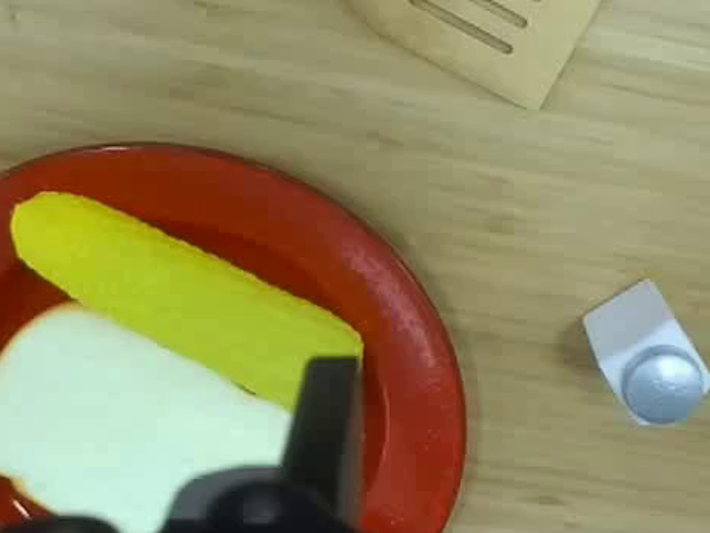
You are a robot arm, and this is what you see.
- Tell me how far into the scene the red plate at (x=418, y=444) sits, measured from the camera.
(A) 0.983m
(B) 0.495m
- B
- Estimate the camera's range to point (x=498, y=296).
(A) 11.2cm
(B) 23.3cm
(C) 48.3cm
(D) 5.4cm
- C
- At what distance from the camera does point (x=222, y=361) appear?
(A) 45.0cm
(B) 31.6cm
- A
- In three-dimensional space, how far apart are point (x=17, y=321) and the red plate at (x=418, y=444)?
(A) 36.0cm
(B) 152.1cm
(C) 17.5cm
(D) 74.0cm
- C
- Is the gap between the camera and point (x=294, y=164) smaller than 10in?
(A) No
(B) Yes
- A
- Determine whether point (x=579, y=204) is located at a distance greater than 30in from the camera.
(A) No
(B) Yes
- A
